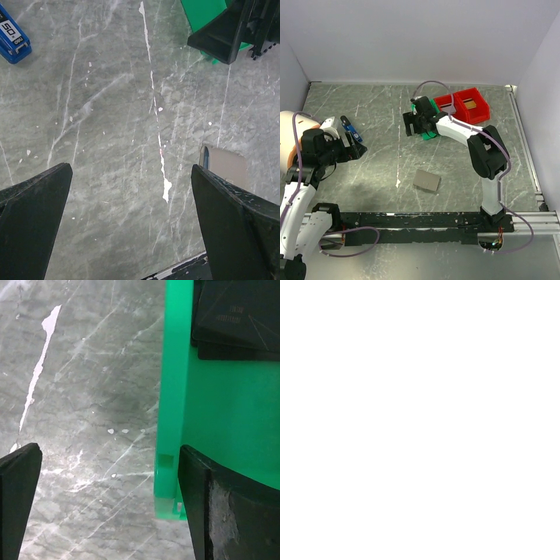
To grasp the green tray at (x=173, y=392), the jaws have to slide right.
